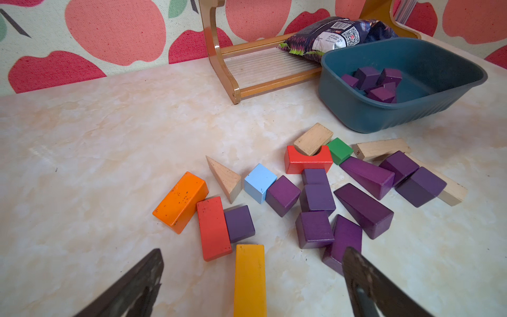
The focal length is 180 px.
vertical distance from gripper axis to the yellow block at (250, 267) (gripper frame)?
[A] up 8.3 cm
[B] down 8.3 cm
B
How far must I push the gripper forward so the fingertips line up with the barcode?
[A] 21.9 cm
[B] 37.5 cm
B
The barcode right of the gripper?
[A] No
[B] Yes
B
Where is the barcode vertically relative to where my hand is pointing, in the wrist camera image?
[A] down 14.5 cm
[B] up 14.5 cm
B
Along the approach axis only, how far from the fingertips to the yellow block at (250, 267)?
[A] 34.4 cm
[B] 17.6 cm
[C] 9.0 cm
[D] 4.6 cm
D
